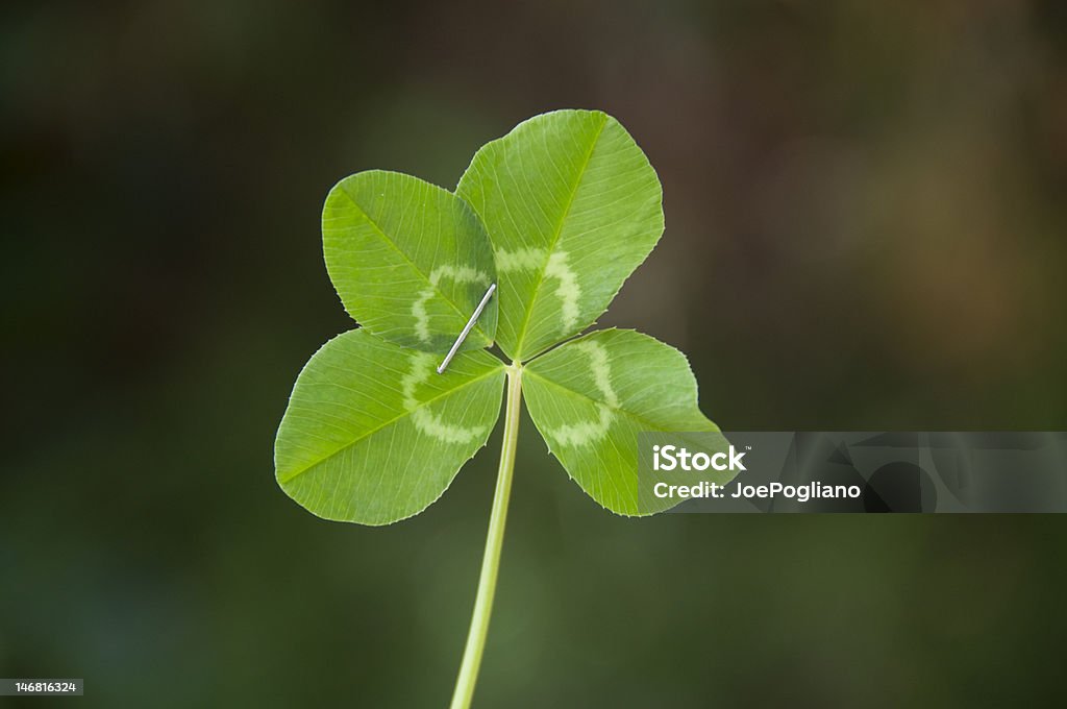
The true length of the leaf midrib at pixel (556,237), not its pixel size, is 30 millimetres.
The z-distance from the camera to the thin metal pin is 127 millimetres.
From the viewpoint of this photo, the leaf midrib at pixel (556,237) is 130 millimetres away.
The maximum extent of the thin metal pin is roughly 12 millimetres.
